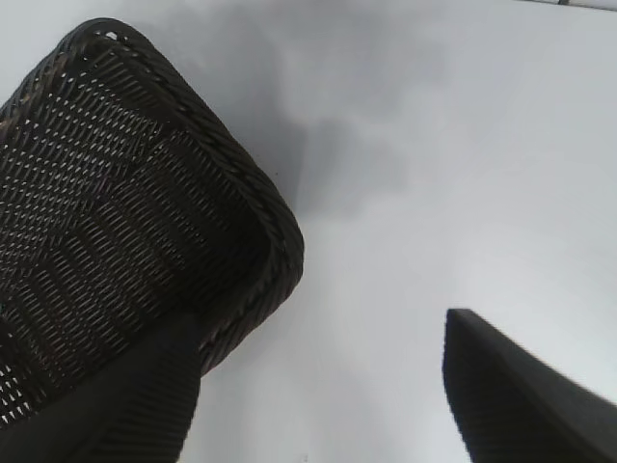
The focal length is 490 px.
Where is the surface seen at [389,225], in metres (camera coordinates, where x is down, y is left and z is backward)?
(0.002, -0.048, -0.310)

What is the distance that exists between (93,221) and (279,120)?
0.497ft

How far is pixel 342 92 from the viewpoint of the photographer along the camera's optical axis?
12.82 inches

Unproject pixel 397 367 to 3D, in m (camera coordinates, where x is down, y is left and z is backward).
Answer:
(0.088, -0.051, -0.301)

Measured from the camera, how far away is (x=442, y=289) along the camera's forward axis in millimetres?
299

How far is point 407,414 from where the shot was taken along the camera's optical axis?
297mm

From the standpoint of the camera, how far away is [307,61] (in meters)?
0.334

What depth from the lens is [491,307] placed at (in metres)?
0.291

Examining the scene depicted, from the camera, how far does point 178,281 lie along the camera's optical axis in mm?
336

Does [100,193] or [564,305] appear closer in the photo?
[564,305]

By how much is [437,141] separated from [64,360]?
29.1cm

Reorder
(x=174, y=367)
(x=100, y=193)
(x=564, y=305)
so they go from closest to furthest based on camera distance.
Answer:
1. (x=174, y=367)
2. (x=564, y=305)
3. (x=100, y=193)

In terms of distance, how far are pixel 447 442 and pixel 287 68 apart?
0.833ft

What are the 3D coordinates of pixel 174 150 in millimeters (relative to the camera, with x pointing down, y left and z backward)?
(-50, 96, -347)

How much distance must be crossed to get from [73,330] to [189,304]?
0.287ft

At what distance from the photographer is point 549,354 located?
28.1 cm

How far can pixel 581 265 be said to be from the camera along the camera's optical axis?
28.2 centimetres

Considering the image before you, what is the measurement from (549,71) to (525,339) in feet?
0.514

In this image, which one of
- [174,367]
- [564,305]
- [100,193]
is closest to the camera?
[174,367]

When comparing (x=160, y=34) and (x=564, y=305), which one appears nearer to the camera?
(x=564, y=305)

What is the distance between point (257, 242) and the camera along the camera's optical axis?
0.327 meters

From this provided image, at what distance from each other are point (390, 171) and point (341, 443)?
170mm
